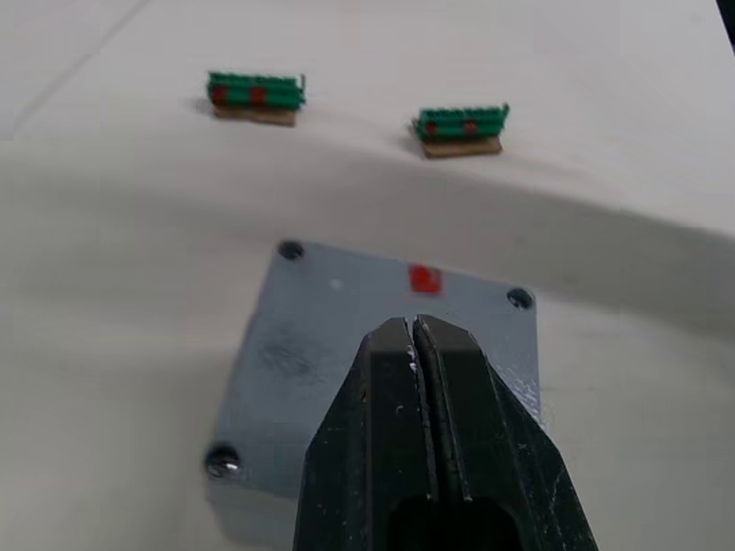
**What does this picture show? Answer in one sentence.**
A dark gripper points toward a grey metal plate with dark round fasteners and a red mark, with two small green and red pieces on a pale surface beyond it.

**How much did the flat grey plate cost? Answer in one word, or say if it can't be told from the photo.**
Unknown

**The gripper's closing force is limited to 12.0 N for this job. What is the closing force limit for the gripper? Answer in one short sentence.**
The closing force limit is 12.0 N.

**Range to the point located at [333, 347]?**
around 129 millimeters

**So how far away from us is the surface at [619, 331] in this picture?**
around 208 millimeters

